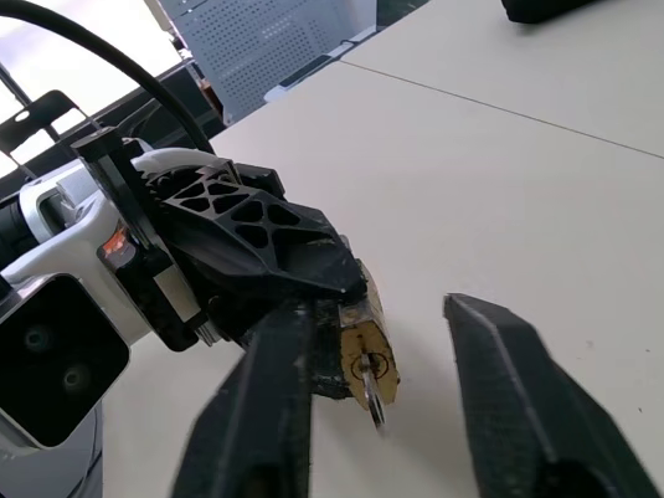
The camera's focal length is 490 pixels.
I want to know how far the point at x=181, y=261 is from the camera.
About 149 mm.

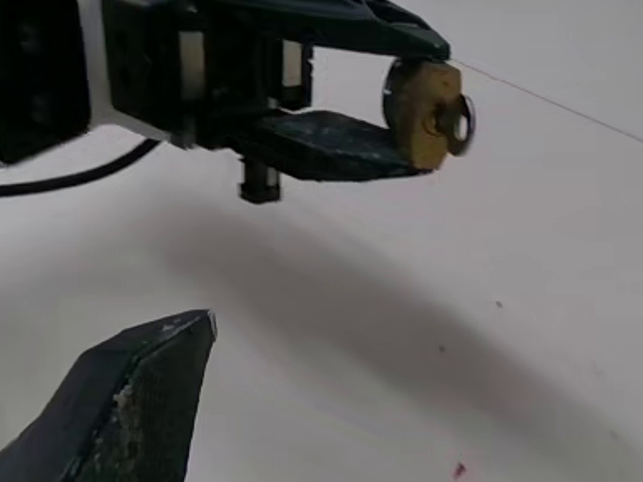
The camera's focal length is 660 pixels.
I want to know how far the point at x=36, y=34 is from the camera.
About 171 mm.

